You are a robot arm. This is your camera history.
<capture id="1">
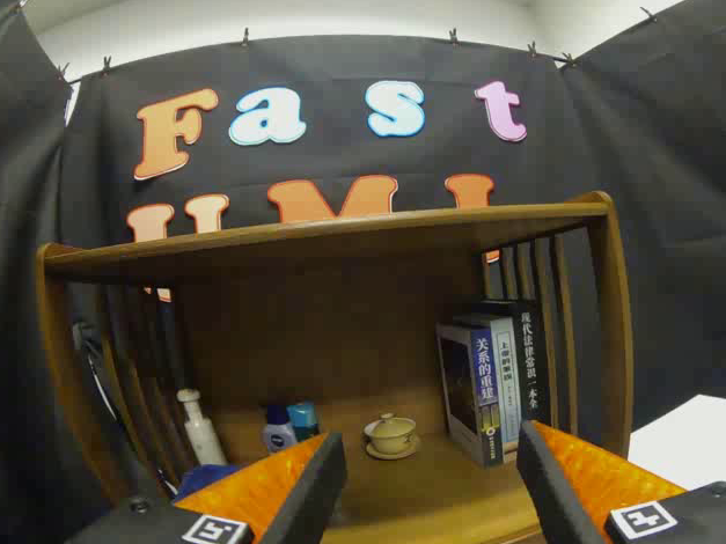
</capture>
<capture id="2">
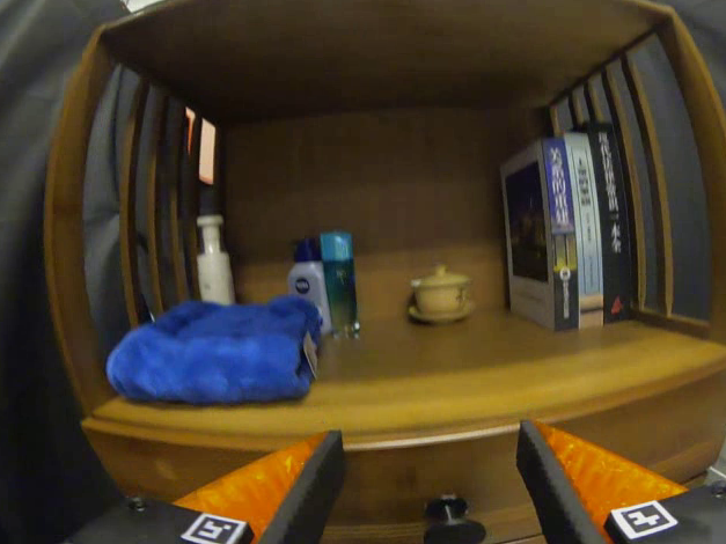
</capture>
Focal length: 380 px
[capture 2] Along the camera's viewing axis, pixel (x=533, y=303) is 45 centimetres out.
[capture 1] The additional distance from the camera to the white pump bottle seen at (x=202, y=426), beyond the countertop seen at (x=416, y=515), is 12 centimetres.
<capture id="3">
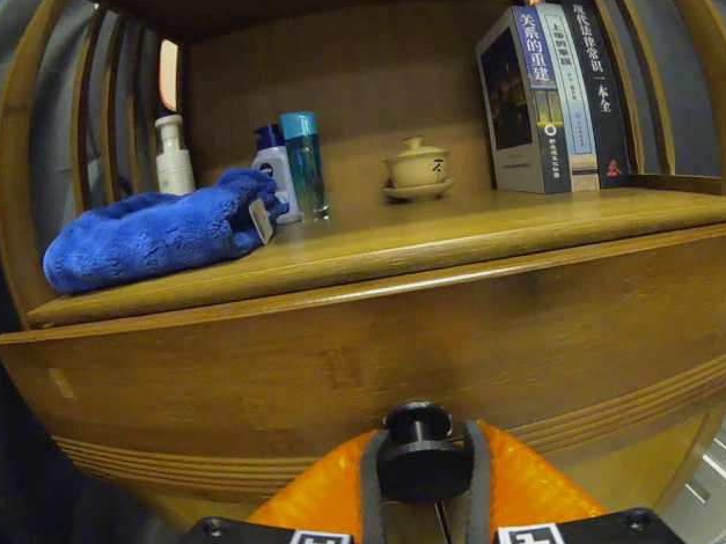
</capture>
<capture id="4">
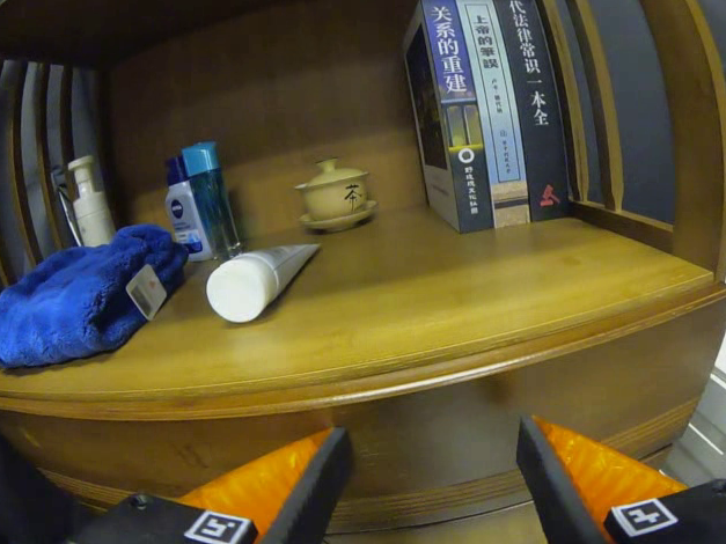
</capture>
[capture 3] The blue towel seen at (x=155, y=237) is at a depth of 22 centimetres.
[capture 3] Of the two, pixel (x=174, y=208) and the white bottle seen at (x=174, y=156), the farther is the white bottle seen at (x=174, y=156).
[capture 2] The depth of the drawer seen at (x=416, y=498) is 21 centimetres.
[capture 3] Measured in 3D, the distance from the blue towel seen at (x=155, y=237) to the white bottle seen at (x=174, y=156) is 27 centimetres.
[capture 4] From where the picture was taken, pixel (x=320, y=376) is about 16 centimetres away.
